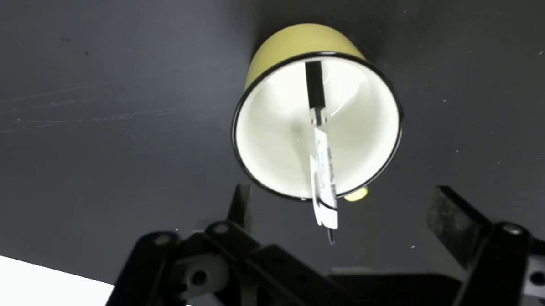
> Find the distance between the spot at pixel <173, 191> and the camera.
0.326 m
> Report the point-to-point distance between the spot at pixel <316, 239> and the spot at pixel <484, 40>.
0.242 m
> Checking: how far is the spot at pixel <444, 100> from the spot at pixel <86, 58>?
0.281 m
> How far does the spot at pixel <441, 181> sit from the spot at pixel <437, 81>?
0.107 m
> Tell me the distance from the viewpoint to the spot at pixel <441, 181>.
0.320 m
